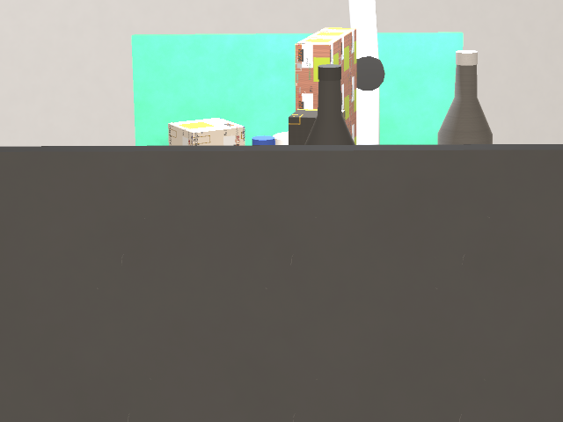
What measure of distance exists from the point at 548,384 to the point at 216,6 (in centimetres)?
468.0

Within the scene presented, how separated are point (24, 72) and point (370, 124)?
3223 millimetres

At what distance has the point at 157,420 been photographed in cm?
106.7

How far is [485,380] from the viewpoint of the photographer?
3.441 feet

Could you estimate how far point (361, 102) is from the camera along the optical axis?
246.8cm

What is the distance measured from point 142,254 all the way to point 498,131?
5.151 metres

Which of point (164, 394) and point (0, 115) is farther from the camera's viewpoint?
point (0, 115)

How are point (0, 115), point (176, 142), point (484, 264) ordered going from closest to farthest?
point (484, 264) < point (176, 142) < point (0, 115)

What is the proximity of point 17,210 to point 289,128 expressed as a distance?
3.637ft

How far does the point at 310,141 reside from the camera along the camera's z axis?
1853 mm

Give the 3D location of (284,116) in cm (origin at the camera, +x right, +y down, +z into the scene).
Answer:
(0.6, -18.5, 279.5)

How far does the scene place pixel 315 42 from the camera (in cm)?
221.3

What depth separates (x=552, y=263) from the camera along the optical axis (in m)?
1.025

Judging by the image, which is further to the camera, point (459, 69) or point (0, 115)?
point (0, 115)

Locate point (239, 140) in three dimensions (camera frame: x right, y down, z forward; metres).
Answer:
(-0.056, -0.095, 1.920)

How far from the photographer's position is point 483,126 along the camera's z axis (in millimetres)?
1968

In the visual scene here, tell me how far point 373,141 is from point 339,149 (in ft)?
4.845

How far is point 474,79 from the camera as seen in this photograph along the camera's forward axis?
1964 mm

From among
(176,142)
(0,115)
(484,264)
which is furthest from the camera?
(0,115)

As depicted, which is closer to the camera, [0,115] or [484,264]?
[484,264]

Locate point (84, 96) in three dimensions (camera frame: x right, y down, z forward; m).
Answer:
(-0.762, -0.445, 5.554)

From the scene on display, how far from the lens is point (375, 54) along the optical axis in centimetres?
245.2

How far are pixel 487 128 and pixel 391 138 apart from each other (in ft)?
2.714
